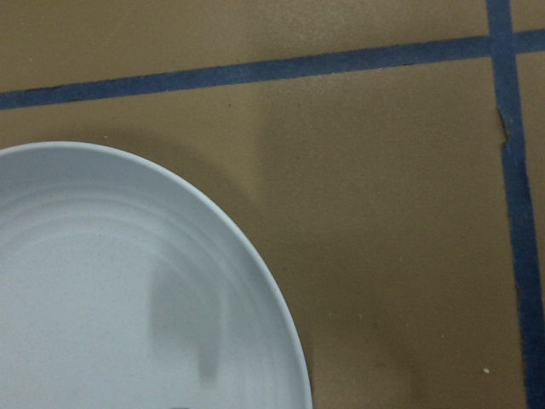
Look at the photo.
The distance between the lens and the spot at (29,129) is 21.3 cm.
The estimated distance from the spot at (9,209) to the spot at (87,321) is 6.6 cm.
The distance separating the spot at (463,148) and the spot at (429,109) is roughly 2.4 cm.
